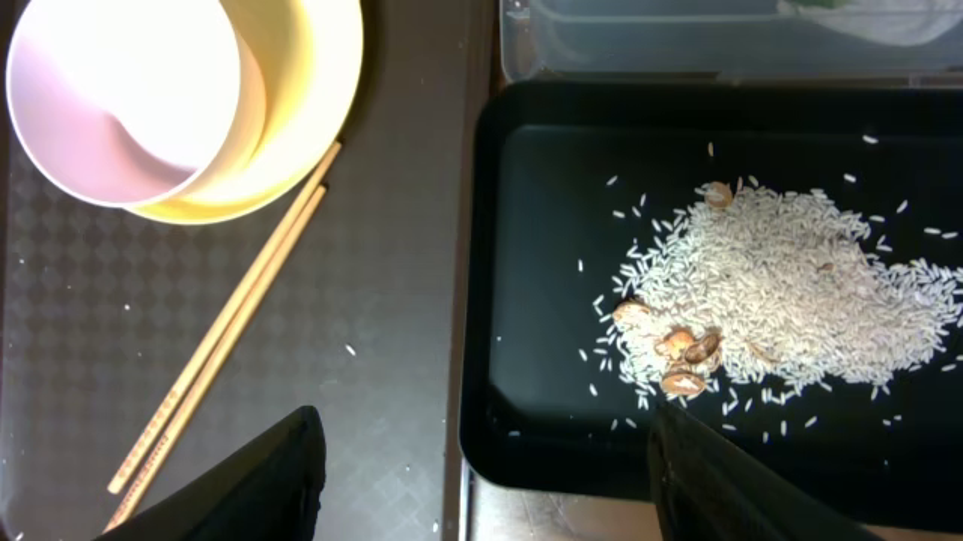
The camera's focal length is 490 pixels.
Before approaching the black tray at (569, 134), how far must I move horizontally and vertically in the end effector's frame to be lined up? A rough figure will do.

5 cm right, 3 cm up

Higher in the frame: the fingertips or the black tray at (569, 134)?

The black tray at (569, 134)

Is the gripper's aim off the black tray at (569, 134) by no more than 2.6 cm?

No

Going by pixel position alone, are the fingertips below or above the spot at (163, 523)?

Above

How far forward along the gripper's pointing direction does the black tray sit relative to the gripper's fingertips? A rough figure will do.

Roughly 19 cm

